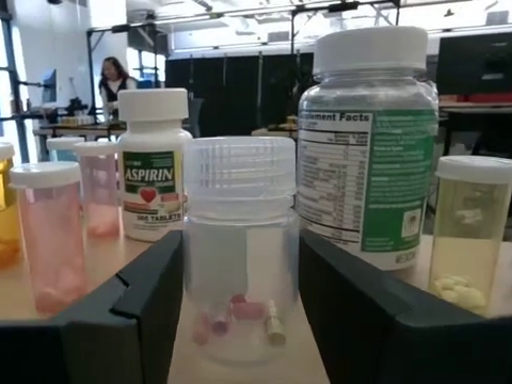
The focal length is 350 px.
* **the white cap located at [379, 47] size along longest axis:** 4.6 cm
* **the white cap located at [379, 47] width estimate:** 1.7 cm
